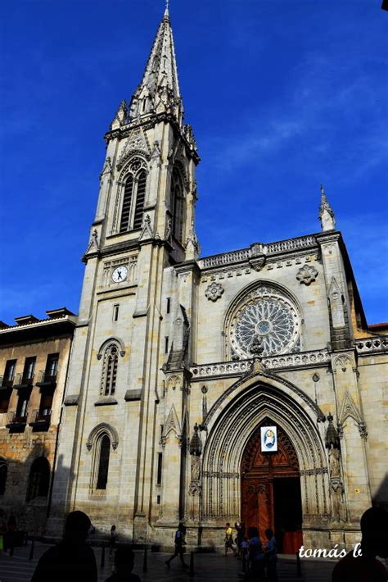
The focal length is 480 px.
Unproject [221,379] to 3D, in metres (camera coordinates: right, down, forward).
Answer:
(1.37, 4.43, 23.95)

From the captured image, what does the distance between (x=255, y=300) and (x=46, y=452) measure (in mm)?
14496

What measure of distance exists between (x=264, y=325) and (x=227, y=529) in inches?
401

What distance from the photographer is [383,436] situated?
66.0 feet

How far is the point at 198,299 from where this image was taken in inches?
1101

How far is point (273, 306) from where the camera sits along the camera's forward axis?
26109mm

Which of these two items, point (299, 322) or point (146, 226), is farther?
point (146, 226)

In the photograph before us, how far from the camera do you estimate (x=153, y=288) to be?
92.9ft

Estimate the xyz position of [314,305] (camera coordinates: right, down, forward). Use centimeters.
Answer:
(620, 74, 2467)

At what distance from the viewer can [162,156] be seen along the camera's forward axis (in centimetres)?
3344

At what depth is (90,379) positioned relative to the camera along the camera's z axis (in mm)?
27781

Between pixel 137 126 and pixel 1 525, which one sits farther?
pixel 137 126

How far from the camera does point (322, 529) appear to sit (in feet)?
64.0

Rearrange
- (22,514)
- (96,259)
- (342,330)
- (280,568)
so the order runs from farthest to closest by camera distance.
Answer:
(96,259) → (22,514) → (342,330) → (280,568)

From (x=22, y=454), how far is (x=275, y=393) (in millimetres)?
15246

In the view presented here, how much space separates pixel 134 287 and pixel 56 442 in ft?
32.4

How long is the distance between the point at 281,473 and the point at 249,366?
5146 millimetres

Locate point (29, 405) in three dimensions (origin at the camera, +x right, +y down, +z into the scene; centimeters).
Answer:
(-999, 691, 2908)

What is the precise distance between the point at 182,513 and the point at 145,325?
987 centimetres

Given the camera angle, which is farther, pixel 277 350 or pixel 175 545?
pixel 277 350

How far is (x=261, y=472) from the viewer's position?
900 inches

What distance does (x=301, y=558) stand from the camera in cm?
1911

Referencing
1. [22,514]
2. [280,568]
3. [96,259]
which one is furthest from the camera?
[96,259]
